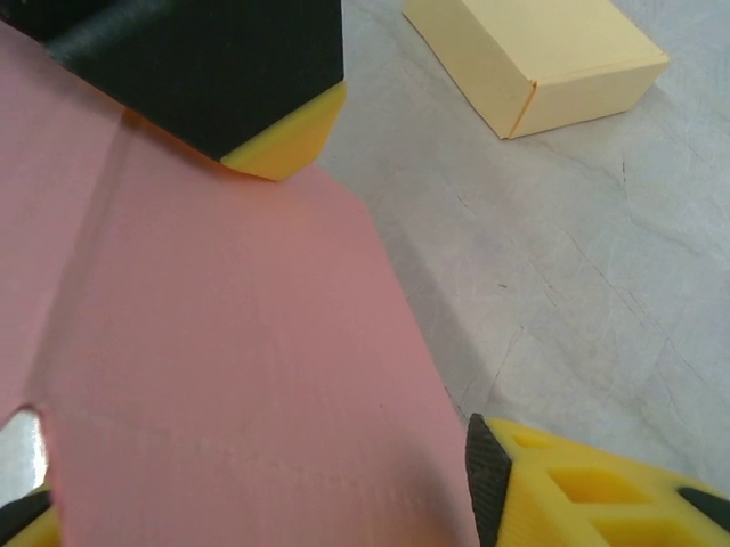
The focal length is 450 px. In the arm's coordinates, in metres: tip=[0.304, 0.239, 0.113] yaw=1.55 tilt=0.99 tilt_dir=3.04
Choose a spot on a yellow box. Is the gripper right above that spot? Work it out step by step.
Yellow box: pixel (536, 51)
Spot straight below the gripper: (337, 489)
Gap right in the picture ≈ 0.113 m
Gap up in the picture ≈ 0.235 m
Picture right, in the arm's axes = (cos(yaw), sin(yaw)) = (cos(1.55), sin(1.55)) = (0.021, 1.000)
Picture up, in the arm's axes = (-sin(yaw), cos(yaw)) = (-1.000, 0.021)
Move = gap right * picture right + gap up * picture up = 0.113 * (0.021, 1.000) + 0.235 * (-1.000, 0.021) = (-0.233, 0.118) m
Goal = tip + move = (0.304, 0.239) + (-0.233, 0.118) = (0.071, 0.357) m
Length of the move = sqrt((-0.233)^2 + 0.118^2) = 0.261 m
Lined up (within 0.02 m)? 0.261 >= 0.02, so no
